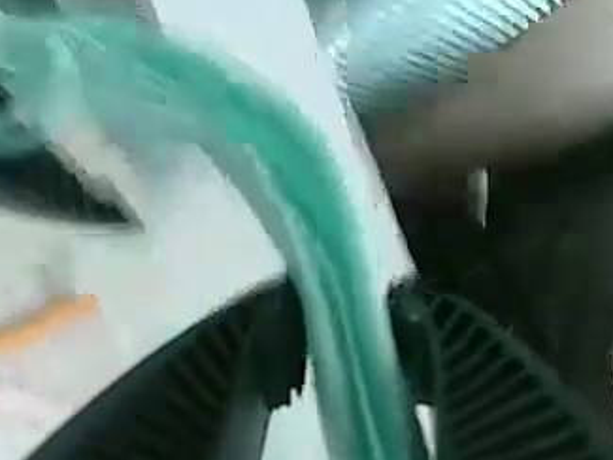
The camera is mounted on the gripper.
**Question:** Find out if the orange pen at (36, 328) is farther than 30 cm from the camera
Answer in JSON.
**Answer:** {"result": true}

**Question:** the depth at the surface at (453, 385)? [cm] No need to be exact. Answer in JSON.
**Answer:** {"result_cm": 11}

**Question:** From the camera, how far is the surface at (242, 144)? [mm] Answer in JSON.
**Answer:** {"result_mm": 131}

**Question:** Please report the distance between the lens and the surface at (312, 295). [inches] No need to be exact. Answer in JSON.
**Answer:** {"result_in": 5}

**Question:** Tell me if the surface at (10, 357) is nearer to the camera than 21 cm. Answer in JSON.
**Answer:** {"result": false}

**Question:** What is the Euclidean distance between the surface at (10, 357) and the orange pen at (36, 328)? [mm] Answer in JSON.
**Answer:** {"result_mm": 16}

